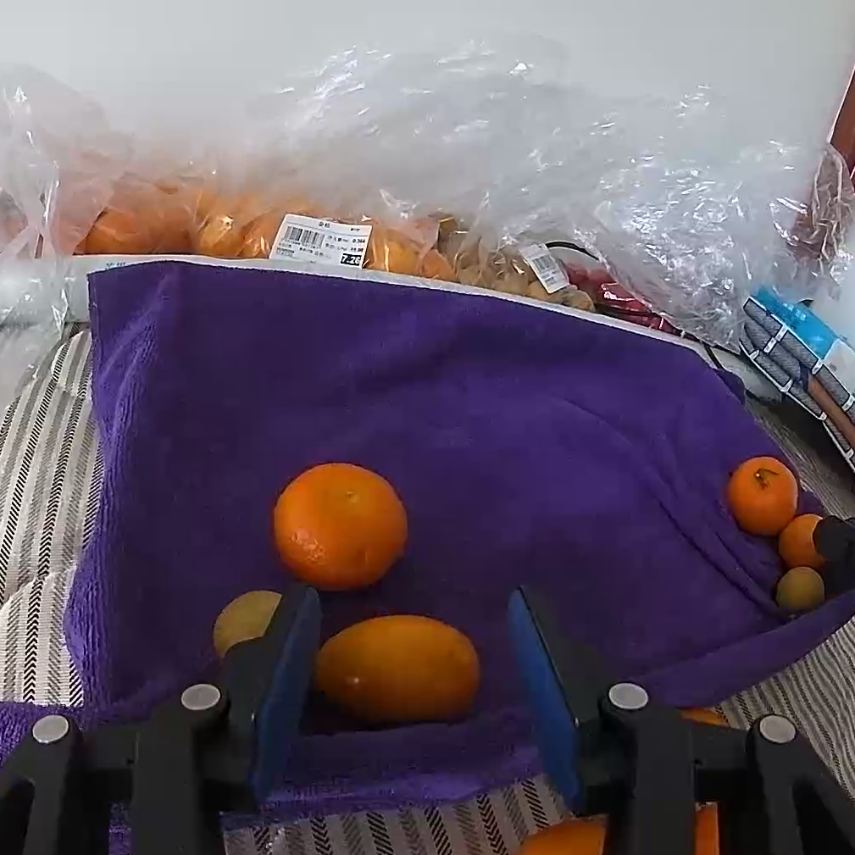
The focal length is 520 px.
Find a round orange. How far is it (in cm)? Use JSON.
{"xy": [338, 518], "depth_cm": 14.5}
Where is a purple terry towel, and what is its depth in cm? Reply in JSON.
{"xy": [559, 452], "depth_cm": 23.9}
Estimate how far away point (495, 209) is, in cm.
33.5
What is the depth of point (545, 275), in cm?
33.1
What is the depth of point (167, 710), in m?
0.067
